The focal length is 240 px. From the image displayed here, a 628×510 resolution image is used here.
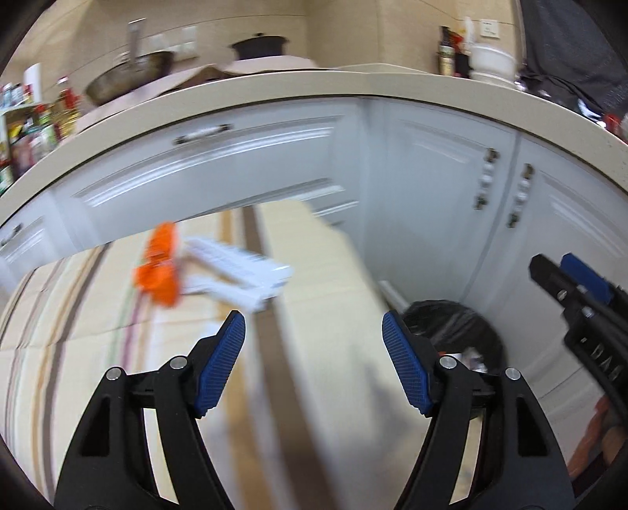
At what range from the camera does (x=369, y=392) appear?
0.486 feet

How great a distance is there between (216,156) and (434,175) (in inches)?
18.61

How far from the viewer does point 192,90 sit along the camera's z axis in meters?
0.339

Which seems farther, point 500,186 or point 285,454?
point 500,186

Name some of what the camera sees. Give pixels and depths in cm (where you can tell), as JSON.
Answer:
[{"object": "white package", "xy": [240, 271], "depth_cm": 23.9}, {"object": "orange wrapper", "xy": [159, 267], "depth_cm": 21.1}, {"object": "bench", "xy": [79, 334]}]

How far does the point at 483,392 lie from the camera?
0.059 metres

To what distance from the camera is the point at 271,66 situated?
481 mm

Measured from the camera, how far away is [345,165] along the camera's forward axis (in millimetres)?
633

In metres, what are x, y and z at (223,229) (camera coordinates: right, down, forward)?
(-0.130, -0.034, 0.329)

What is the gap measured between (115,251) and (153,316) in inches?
8.14

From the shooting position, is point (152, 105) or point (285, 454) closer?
point (285, 454)

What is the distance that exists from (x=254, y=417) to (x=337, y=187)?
2.026 feet

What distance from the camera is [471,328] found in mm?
437

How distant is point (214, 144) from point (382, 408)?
52.3cm

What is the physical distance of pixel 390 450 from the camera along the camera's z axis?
0.112m

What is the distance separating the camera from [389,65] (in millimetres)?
549

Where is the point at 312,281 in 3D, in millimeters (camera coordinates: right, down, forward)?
(-3, 28, 240)

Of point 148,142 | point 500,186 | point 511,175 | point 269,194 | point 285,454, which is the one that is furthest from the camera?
point 269,194
